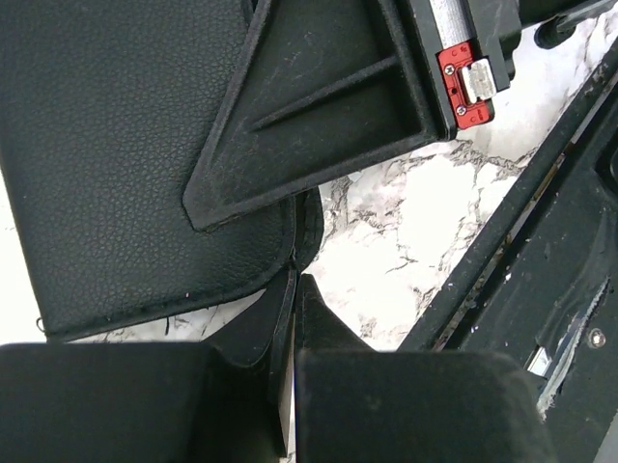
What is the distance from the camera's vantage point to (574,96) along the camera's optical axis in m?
0.229

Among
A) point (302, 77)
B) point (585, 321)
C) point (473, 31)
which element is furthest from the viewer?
point (585, 321)

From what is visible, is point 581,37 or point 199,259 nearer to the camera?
point 199,259

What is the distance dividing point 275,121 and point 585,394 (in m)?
0.241

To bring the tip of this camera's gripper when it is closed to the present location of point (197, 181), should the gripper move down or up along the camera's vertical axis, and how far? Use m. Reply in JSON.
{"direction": "up", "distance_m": 0.036}

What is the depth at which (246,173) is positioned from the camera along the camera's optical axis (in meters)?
0.118

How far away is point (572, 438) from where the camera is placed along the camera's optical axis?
216mm

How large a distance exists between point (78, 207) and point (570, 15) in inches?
6.33

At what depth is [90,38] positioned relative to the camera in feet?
0.396

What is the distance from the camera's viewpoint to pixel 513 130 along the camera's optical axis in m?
0.209

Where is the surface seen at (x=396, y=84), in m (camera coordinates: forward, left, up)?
(0.103, -0.023, 0.042)

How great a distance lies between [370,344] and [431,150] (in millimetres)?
99

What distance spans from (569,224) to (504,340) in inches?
3.31

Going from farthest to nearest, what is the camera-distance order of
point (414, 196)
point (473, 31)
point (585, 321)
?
point (585, 321)
point (414, 196)
point (473, 31)

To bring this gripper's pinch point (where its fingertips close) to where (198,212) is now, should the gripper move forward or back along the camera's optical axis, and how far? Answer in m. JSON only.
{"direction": "back", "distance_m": 0.026}

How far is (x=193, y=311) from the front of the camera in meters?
0.131

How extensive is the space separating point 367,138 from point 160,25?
0.249 ft

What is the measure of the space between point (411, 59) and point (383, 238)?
0.096 m

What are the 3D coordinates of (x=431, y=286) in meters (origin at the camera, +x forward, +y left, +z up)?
(0.186, -0.059, -0.025)

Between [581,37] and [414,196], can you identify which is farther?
[581,37]

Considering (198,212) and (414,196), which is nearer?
(198,212)

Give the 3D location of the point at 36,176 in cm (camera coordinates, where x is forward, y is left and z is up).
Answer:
(12.0, 8.9, 1.9)

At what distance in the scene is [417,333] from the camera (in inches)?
7.28

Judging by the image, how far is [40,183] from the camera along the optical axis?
0.121 metres

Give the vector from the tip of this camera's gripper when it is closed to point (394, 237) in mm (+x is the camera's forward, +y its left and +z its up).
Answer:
(30, -46, 18)

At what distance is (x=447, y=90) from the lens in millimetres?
89

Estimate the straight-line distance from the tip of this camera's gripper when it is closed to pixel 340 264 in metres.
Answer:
0.028
